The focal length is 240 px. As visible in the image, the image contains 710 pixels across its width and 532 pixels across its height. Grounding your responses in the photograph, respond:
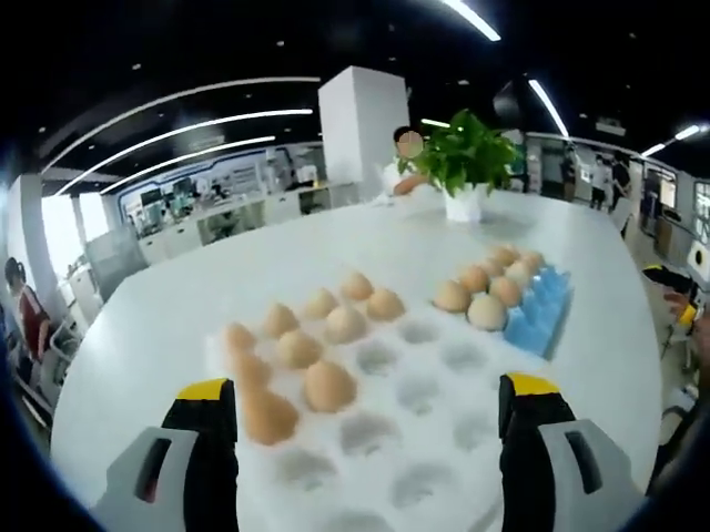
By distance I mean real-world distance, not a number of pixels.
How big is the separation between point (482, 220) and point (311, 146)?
5.576m

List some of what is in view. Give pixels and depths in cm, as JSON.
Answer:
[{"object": "white egg tray", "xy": [445, 399], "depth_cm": 14.8}, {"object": "potted plant", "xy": [466, 166], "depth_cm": 56.7}, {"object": "blue egg tray", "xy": [539, 317], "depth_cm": 20.8}]

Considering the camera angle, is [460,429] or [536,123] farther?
[536,123]

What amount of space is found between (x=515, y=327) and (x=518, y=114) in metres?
1.859

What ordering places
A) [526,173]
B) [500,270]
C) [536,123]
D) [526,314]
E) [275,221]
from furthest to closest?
[536,123], [275,221], [526,173], [500,270], [526,314]

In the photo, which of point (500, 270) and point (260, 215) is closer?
point (500, 270)

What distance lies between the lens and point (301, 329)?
0.748ft

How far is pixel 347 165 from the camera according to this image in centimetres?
326.2

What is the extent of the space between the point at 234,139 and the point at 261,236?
17.006 feet

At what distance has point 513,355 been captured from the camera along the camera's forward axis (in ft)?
0.549

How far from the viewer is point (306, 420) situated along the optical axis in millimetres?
140

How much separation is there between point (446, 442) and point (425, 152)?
2.387 ft

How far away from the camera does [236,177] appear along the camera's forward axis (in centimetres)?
457.2

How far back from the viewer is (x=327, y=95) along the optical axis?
3045 millimetres

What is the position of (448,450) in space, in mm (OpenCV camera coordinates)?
(55, 115, 111)

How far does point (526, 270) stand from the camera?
26.0 cm

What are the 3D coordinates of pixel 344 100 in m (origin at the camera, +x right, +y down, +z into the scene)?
(-0.268, -2.517, 2.799)

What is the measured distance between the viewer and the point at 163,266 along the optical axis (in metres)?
0.632
